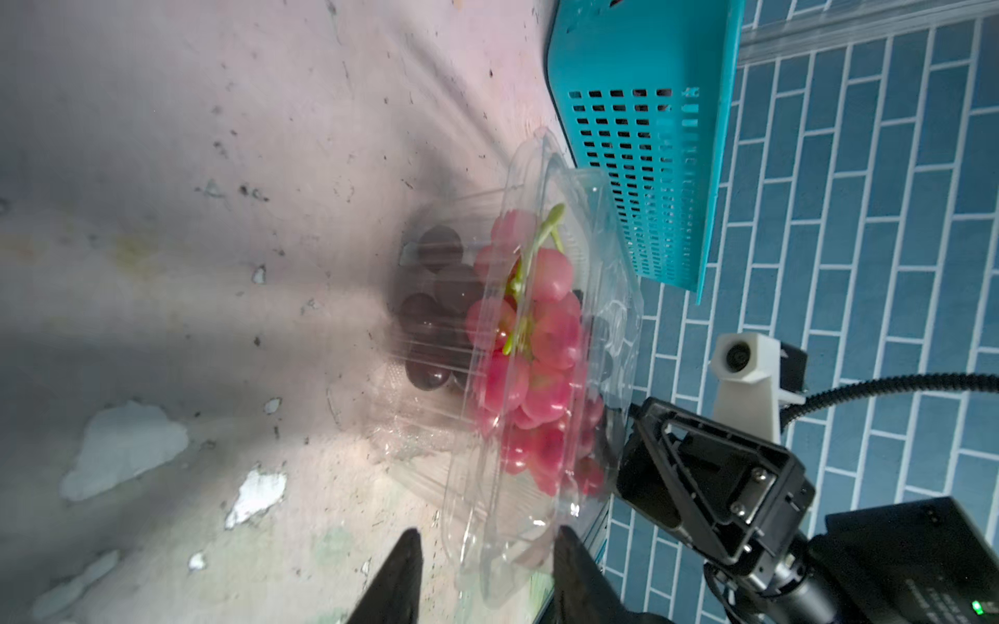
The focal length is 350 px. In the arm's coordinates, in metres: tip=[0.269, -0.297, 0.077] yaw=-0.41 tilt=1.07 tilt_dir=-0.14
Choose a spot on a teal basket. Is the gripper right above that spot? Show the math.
Teal basket: pixel (640, 57)
Spot straight below the gripper: (336, 463)
Error right in the image: about 0.157 m
Error up in the image: about 0.162 m
Image right, in the arm's axes = (cos(yaw), sin(yaw)) = (cos(-0.41), sin(-0.41)) = (0.917, -0.399)
Image up, in the arm's axes = (-sin(yaw), cos(yaw)) = (0.399, 0.917)
Move = error right * image right + error up * image up = 0.157 * (0.917, -0.399) + 0.162 * (0.399, 0.917) = (0.209, 0.086) m
New position = tip + move = (0.269, -0.297) + (0.209, 0.086) = (0.478, -0.211) m
Distance to move = sqrt(0.209^2 + 0.086^2) = 0.226 m
Lined up (within 0.02 m)? 0.226 >= 0.02, so no
